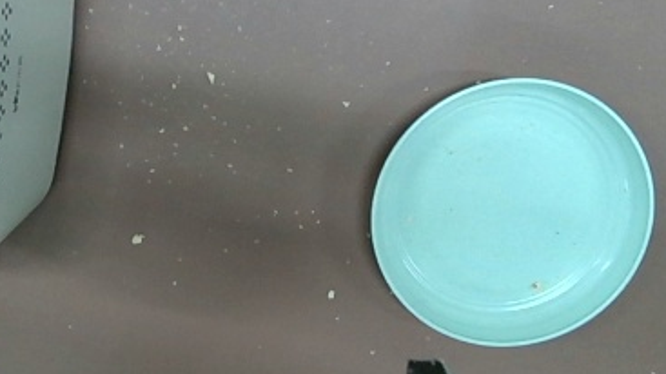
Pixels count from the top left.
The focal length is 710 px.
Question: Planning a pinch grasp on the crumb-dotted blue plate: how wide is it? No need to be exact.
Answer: 20 centimetres

